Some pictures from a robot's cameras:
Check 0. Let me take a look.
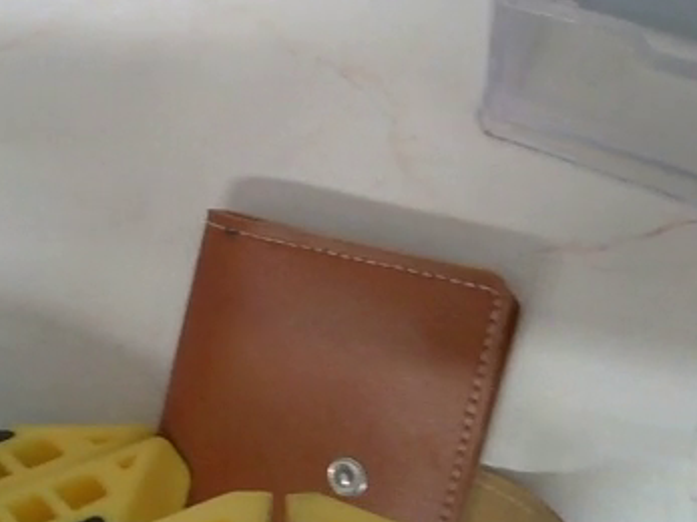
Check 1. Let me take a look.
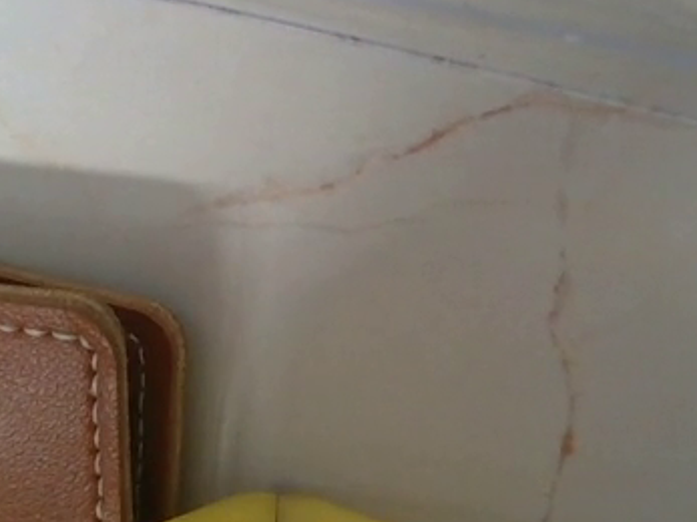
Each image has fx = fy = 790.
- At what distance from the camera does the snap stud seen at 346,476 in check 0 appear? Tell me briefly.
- Its depth is about 17.8 cm.
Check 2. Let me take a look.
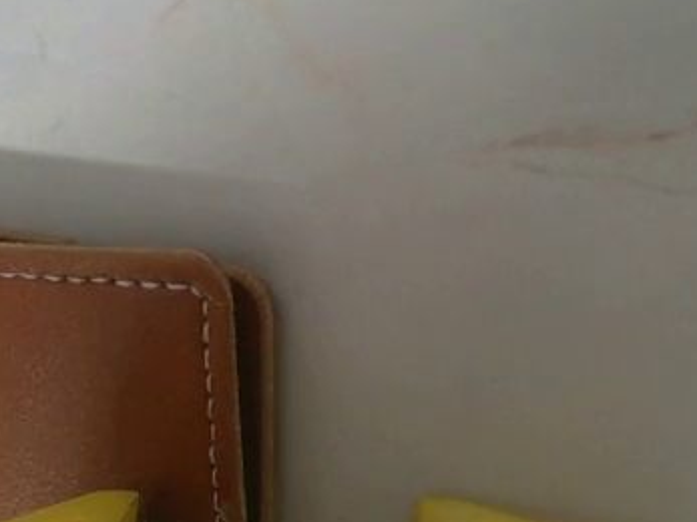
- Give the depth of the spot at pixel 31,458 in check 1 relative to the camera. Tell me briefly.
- The camera is 7.8 cm from the spot at pixel 31,458 in check 1.
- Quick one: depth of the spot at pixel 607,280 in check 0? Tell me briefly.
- Roughly 17.6 cm from the viewpoint.
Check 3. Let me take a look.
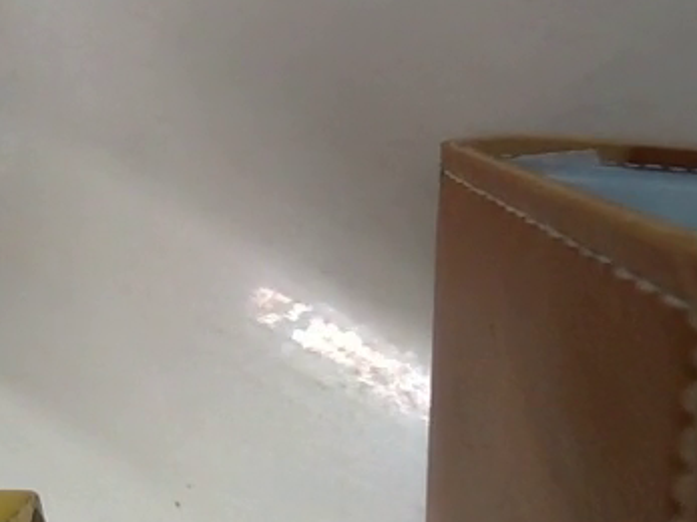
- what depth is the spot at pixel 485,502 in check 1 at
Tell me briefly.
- It's roughly 8.7 cm from the lens.
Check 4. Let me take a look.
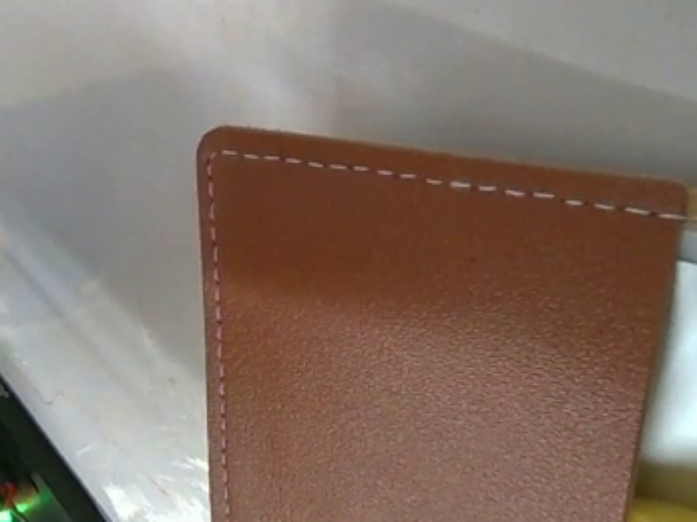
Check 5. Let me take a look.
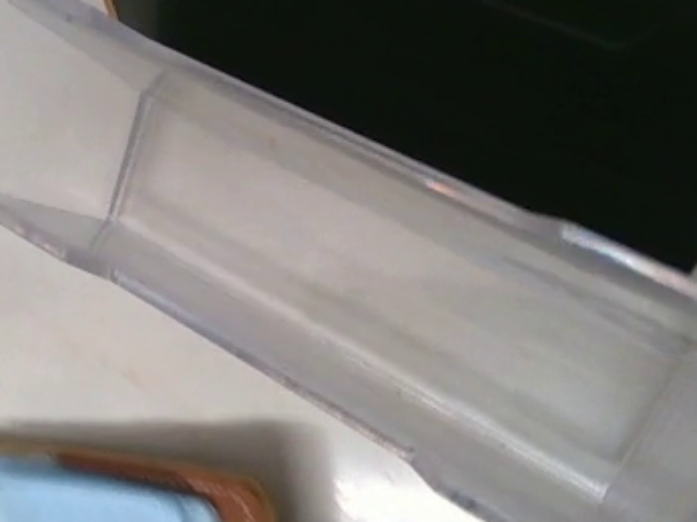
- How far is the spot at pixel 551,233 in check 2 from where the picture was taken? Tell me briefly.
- The spot at pixel 551,233 in check 2 sits about 7.9 cm away.
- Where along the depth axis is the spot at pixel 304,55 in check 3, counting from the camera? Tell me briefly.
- Roughly 12.8 cm from the viewpoint.
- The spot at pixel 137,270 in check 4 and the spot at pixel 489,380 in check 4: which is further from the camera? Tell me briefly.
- It would be the spot at pixel 137,270 in check 4.
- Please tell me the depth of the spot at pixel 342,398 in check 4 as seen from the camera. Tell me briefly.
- Somewhere near 10.0 cm.
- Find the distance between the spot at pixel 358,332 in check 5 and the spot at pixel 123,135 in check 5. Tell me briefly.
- Somewhere around 6.0 cm.
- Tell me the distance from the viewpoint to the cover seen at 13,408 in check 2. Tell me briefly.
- Close to 9.2 cm.
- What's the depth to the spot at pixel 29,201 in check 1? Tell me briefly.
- 8.9 cm or so.
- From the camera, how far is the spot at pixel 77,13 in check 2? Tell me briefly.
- 9.2 cm, roughly.
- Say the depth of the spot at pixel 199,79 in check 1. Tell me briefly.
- Looks like 8.1 cm.
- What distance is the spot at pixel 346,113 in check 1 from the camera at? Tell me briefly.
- I'd say 7.9 cm.
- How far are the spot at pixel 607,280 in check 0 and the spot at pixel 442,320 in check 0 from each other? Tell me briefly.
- 3.7 cm
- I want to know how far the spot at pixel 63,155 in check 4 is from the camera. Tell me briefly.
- The depth is 19.7 cm.
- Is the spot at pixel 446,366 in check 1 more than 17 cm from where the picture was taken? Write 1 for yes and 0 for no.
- 0
